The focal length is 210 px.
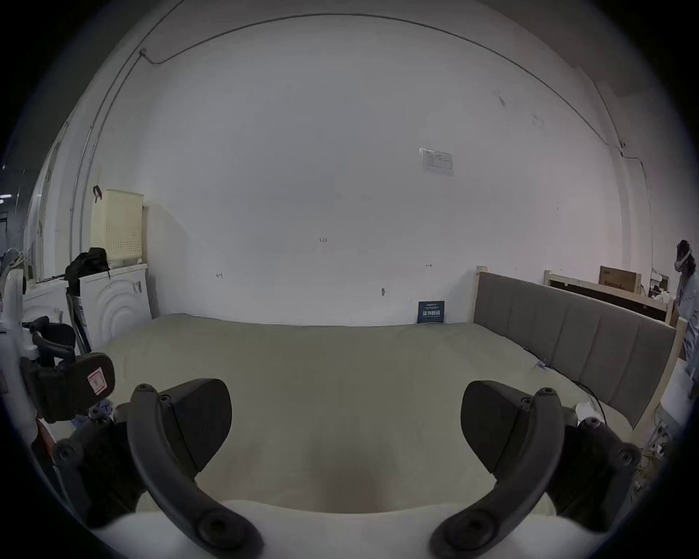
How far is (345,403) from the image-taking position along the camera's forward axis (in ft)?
1.65

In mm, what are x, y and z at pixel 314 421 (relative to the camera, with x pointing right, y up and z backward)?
(-87, -348, -429)

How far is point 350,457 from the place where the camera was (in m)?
0.33

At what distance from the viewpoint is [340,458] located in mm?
325

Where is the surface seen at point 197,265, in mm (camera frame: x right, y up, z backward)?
(-952, 90, -1074)

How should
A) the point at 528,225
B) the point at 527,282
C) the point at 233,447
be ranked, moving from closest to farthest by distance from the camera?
the point at 233,447, the point at 527,282, the point at 528,225

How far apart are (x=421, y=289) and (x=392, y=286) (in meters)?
0.18

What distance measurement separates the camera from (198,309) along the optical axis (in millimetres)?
1113

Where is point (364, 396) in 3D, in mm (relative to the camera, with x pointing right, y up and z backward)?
(42, -335, -536)

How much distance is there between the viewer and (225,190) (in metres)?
1.02

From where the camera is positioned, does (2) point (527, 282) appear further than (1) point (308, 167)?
No

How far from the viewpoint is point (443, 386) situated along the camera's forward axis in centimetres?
55.3

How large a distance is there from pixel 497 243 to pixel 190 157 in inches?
85.06

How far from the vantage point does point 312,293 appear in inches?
44.95

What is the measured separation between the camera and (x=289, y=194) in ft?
3.44

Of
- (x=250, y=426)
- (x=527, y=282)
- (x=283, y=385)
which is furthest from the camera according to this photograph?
(x=527, y=282)

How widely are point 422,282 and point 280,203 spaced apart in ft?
3.05

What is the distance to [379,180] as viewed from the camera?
1.07m

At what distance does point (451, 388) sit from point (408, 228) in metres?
0.86

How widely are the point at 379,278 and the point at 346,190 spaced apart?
1.727 feet

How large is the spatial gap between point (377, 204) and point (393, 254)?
0.29 m

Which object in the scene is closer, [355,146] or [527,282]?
[527,282]
